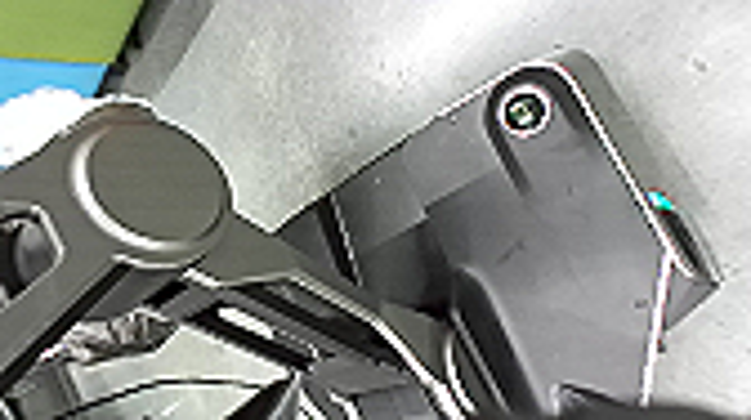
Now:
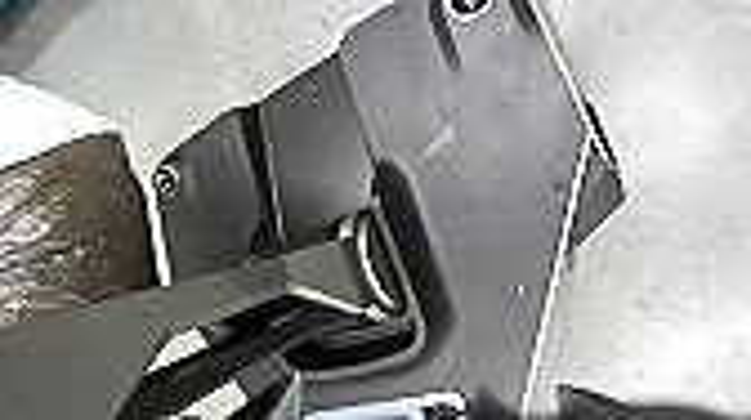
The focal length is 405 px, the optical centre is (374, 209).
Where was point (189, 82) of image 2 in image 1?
[260, 149]
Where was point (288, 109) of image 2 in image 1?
[358, 200]
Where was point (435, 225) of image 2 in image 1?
[518, 333]
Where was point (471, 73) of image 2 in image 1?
[536, 185]
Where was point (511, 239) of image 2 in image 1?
[596, 351]
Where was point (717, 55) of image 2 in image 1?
out of view
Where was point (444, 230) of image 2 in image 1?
[527, 338]
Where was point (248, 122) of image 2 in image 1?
[325, 216]
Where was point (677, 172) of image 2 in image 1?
out of view
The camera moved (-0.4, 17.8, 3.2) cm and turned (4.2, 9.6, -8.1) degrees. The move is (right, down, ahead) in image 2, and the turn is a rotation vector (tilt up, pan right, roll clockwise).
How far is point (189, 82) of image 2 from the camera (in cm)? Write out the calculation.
Match in image 1: (260, 149)
Lens distortion: small
Without the rotation = (260, 149) rotated by (-4.2, -9.6, 8.1) degrees = (192, 155)
Shift in y = 155 - 82 = 73 px
Pixels from centre = 155 - 209 = -54 px
Depth = (focal length × move down - pixels from centre × move ahead) / shift = (405 × 17.8 - (-54) × 3.2) / 73 = (7209 - (-172.8)) / 73 = 7381.8 / 73 = 101.1 cm
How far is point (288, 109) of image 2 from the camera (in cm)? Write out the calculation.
Match in image 1: (358, 200)
Lens distortion: small
Without the rotation = (358, 200) rotated by (-4.2, -9.6, 8.1) degrees = (288, 223)
Shift in y = 223 - 109 = 114 px
Pixels from centre = 223 - 209 = 14 px
Depth = (focal length × move down - pixels from centre × move ahead) / shift = (405 × 17.8 - 14 × 3.2) / 114 = (7209 - 44.8) / 114 = 7164.2 / 114 = 62.8 cm
